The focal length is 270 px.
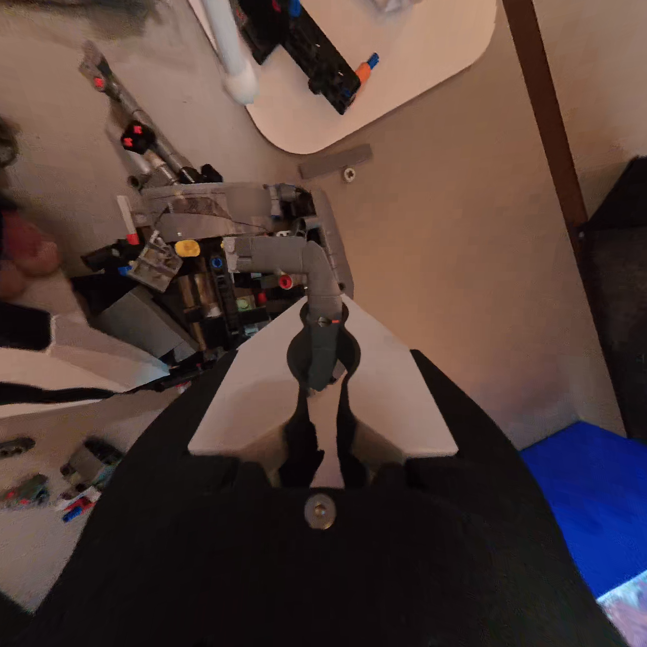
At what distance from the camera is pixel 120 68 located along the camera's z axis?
0.147 m

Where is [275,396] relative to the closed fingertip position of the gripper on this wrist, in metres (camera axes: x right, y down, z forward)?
(-0.014, 0.035, -0.076)

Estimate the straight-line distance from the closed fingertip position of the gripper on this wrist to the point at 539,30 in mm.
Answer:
231

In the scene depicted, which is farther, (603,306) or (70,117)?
(603,306)

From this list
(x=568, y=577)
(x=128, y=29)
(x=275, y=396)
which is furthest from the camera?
(x=128, y=29)

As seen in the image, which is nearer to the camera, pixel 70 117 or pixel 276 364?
pixel 276 364

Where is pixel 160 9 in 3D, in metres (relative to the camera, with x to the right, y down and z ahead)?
(-0.087, -0.167, 0.145)

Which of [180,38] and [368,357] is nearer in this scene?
[368,357]

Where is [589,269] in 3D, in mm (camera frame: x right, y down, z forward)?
(221, -45, 225)

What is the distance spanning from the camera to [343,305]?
0.401 feet

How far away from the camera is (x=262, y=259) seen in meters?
0.119

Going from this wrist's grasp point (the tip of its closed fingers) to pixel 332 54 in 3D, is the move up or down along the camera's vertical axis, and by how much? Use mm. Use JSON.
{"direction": "up", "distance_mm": 123}

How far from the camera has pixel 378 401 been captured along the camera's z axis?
0.076 m

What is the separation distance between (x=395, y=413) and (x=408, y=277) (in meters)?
0.147

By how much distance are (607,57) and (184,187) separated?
29.9cm

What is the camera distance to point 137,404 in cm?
18.6

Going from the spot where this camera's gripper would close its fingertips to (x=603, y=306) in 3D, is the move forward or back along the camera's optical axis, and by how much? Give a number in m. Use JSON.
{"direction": "forward", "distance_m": 0.079}

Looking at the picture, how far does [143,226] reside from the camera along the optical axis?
5.37 inches

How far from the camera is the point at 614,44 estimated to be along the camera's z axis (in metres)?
0.190

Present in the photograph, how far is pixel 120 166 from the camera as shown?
15.6 cm

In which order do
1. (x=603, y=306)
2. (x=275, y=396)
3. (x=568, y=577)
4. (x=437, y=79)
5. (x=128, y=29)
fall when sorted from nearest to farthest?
1. (x=568, y=577)
2. (x=275, y=396)
3. (x=128, y=29)
4. (x=437, y=79)
5. (x=603, y=306)

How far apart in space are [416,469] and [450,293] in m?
0.176

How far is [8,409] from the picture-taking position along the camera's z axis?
106 millimetres

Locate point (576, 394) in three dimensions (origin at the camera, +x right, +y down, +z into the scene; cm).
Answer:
(23.2, 6.5, 24.9)

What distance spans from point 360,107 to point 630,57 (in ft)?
0.678

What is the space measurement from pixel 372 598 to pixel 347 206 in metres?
0.186

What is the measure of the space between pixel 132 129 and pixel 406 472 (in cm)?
18.4
